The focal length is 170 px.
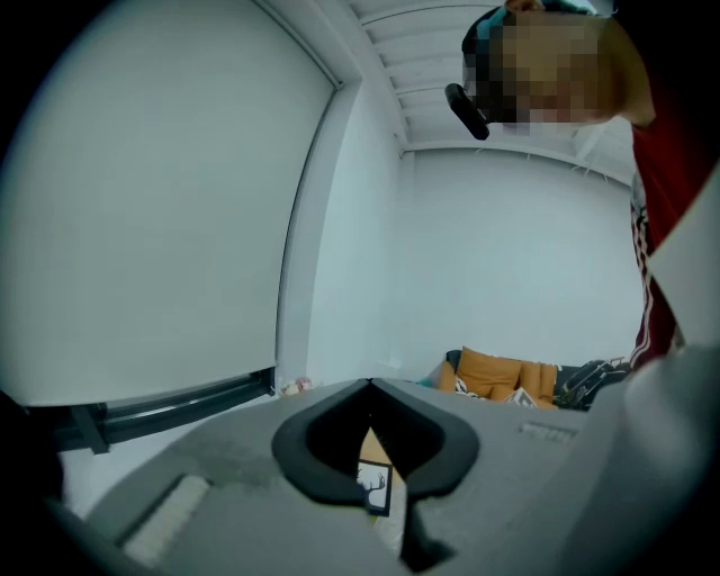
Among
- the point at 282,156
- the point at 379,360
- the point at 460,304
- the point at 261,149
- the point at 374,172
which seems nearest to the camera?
the point at 261,149

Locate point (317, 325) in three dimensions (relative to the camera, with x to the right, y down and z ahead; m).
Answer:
(-0.206, 0.170, 0.770)

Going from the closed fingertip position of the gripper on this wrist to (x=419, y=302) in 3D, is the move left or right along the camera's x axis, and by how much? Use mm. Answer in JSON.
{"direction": "right", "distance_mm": 504}

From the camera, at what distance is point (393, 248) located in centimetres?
156.4

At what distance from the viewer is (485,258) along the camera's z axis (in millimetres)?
1254

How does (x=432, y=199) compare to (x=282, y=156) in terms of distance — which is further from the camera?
(x=432, y=199)

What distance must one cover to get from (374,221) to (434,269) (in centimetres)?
69.6

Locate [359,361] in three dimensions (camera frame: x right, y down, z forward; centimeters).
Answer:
(-1.8, 52.9, 118.6)

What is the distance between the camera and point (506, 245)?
1.178 m

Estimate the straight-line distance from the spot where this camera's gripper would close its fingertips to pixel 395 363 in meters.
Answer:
1.595

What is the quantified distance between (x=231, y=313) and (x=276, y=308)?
0.732ft

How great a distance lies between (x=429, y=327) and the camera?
142.6 cm

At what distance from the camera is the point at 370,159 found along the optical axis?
995mm

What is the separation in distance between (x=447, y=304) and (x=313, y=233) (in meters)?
1.213

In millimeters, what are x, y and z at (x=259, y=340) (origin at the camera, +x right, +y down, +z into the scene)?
(-483, 240, 712)

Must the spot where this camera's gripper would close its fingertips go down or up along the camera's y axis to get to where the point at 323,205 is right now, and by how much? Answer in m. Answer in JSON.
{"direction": "up", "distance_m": 0.446}

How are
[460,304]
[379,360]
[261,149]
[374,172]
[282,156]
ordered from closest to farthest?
[261,149], [282,156], [374,172], [460,304], [379,360]

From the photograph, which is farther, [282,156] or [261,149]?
[282,156]

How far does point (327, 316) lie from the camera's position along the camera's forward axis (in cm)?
83.0

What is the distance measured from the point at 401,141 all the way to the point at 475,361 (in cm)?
214.9

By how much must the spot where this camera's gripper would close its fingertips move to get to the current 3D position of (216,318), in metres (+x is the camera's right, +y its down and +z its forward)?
(-0.568, 0.060, 0.423)

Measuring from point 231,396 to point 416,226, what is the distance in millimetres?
1871

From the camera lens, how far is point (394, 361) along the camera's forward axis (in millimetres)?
1535

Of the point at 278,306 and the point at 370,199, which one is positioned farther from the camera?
the point at 370,199

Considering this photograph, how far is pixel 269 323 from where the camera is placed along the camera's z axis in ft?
2.481

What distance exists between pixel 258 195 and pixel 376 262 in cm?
88.0

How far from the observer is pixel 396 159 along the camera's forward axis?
1419 mm
